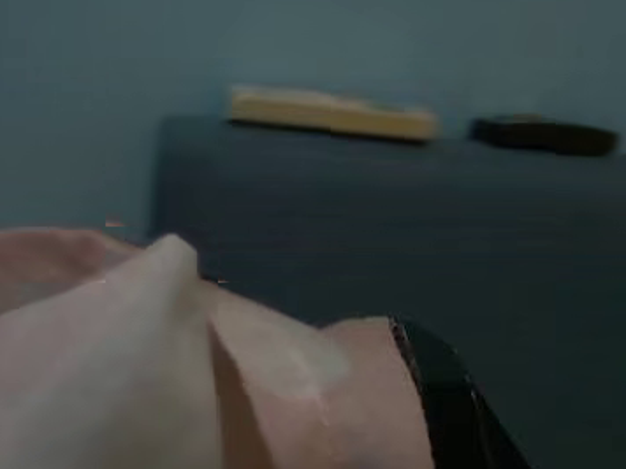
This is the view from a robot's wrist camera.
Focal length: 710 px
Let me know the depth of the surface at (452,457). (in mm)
65 millimetres.
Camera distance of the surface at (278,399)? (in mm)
68 millimetres.
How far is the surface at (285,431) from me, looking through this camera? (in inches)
2.6 inches.
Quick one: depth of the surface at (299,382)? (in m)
0.070 metres.
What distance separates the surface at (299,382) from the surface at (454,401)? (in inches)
0.6 inches.
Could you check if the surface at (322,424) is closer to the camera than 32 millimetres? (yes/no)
No.
